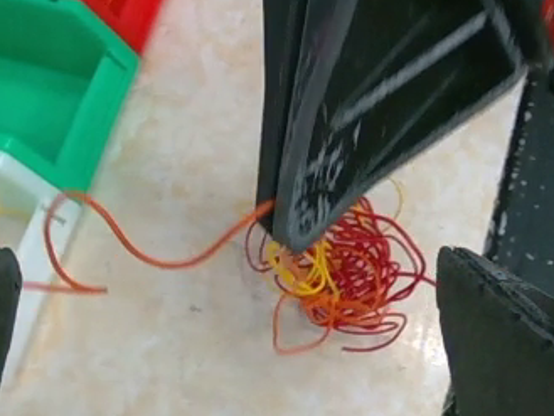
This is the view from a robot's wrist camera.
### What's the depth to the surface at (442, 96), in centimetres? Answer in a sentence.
The depth of the surface at (442, 96) is 19.8cm.

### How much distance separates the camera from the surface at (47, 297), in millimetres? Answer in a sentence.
The surface at (47, 297) is at a depth of 465mm.

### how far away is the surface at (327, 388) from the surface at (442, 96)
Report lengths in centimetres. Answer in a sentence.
distance from the surface at (442, 96) to the surface at (327, 388) is roughly 29.8cm

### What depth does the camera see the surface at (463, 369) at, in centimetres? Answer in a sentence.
In camera coordinates, the surface at (463, 369) has a depth of 13.5cm.

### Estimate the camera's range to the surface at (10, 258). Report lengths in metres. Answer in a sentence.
The z-distance from the camera to the surface at (10, 258) is 0.142m.

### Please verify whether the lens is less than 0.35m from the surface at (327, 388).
No.

